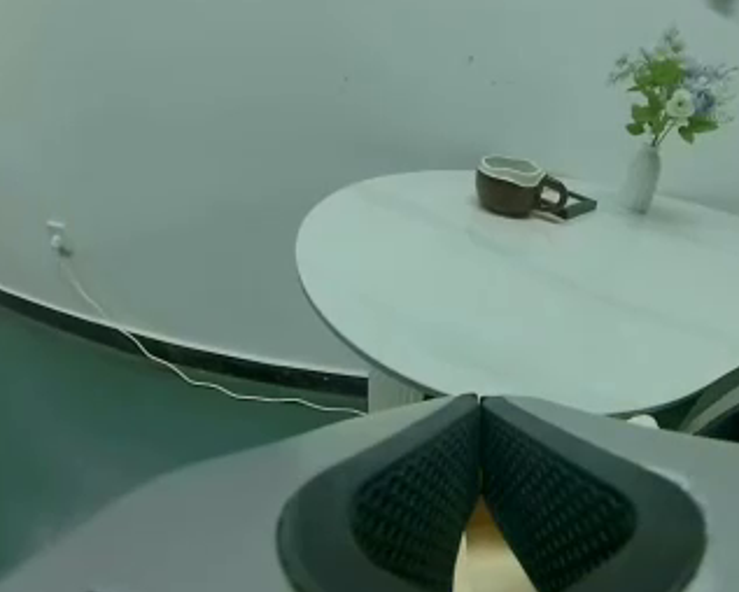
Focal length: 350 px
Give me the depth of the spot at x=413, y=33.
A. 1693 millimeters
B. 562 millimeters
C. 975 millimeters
B
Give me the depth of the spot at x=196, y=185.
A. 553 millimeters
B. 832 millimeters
B
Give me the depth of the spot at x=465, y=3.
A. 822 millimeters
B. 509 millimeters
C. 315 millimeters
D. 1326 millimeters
B
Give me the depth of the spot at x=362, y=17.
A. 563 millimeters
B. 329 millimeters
A
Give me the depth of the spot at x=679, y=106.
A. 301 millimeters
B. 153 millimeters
A
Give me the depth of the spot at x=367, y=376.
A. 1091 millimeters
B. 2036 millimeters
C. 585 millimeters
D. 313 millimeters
A
